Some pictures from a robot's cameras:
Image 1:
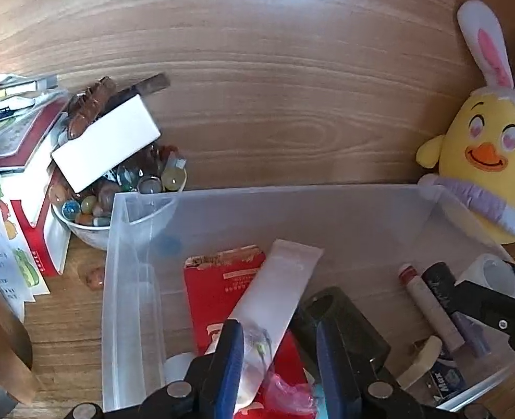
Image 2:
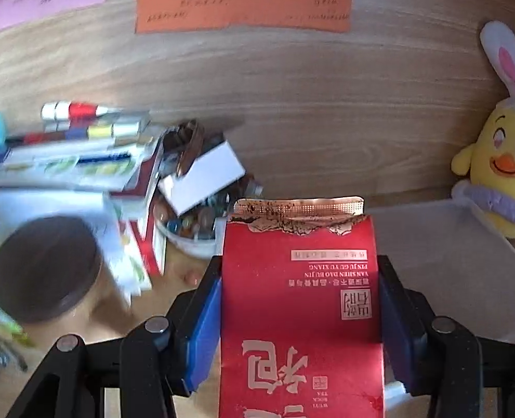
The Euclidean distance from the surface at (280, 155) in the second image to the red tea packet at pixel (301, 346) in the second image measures 28.2 cm.
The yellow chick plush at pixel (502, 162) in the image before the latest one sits 24.5 cm from the camera.
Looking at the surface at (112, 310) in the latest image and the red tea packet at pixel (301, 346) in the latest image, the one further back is the surface at (112, 310) in the latest image.
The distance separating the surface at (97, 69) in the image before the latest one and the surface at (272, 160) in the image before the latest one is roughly 19.2 cm.
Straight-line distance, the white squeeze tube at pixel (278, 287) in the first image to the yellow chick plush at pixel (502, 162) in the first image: 25.4 cm.
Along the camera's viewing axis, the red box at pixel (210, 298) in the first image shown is 18.5 cm out.
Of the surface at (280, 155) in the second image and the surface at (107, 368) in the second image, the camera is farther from the surface at (280, 155) in the second image.
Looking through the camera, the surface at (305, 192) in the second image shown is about 38.9 cm away.
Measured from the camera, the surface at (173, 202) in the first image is 18.9 cm away.
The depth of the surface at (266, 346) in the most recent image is 9.5 cm.
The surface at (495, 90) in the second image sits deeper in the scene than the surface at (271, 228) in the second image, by 21.3 cm.
